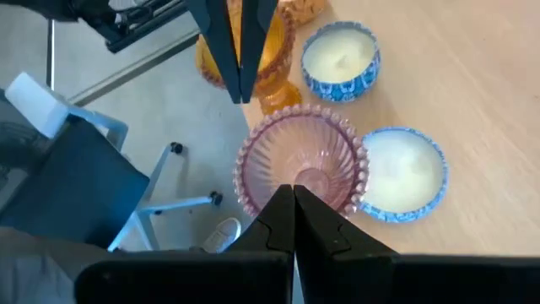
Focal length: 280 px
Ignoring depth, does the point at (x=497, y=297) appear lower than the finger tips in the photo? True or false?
true
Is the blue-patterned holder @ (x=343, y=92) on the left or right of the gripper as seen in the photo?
right
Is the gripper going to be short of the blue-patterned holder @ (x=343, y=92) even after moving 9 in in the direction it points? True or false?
false
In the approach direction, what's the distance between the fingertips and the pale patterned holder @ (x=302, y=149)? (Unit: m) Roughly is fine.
0.05
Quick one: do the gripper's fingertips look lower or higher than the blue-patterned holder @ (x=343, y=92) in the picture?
lower
